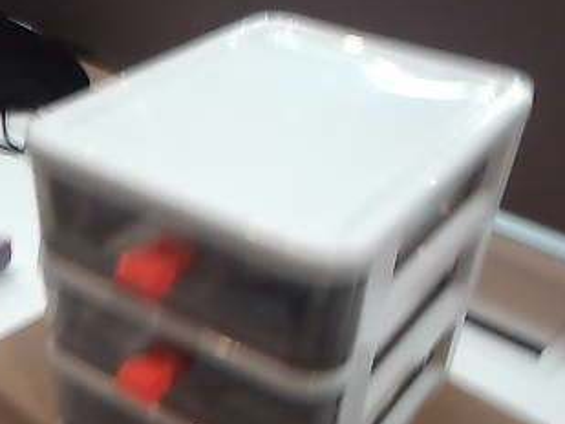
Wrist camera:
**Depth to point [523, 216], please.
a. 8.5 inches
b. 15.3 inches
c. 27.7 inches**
c

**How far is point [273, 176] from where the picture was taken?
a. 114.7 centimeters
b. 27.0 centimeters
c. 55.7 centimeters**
b

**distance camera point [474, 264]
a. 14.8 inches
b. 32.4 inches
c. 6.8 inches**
a

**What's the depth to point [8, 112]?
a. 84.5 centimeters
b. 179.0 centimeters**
a

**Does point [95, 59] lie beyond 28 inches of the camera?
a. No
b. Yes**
b

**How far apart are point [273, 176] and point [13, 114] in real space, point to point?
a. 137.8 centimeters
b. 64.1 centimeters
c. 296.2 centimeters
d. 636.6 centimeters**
b

